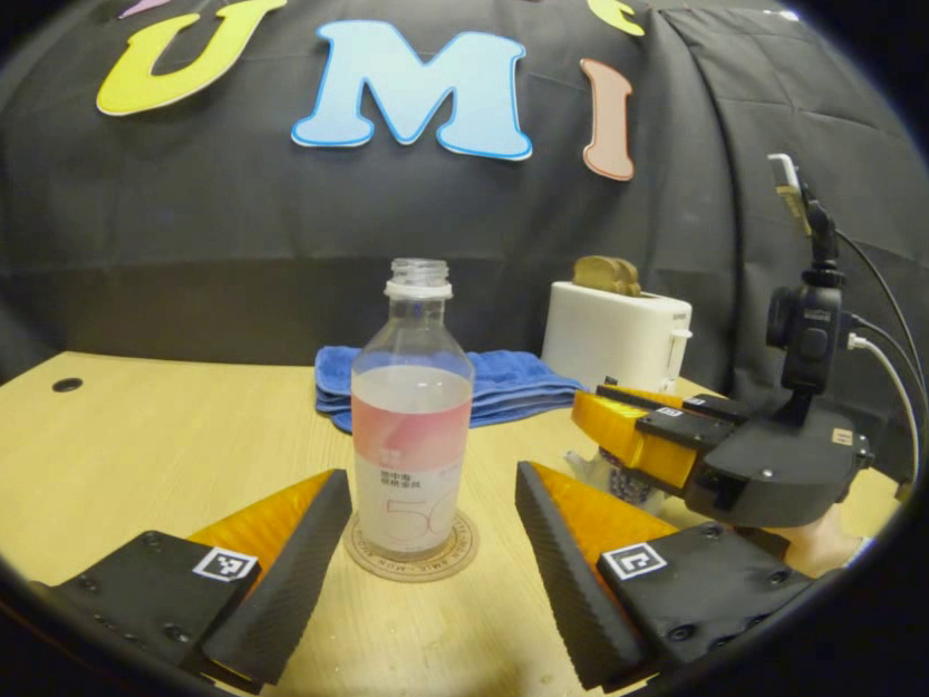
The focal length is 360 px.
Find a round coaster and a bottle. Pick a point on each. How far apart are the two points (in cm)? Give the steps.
Round coaster: pixel (441, 564), depth ~ 17.9 cm
Bottle: pixel (410, 371), depth ~ 14.8 cm
Offset in the image plane ~ 15.4 cm
Depth offset = 17.9 - 14.8 = 3.1 cm
Straight-line distance = sqrt(offset in the image plane**2 + depth offset**2) = sqrt(15.4**2 + 3.1**2) = 15.7 cm
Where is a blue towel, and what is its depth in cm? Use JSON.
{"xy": [520, 388], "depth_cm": 43.1}
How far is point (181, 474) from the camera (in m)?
0.242
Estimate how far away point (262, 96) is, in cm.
40.8
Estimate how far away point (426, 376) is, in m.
0.148
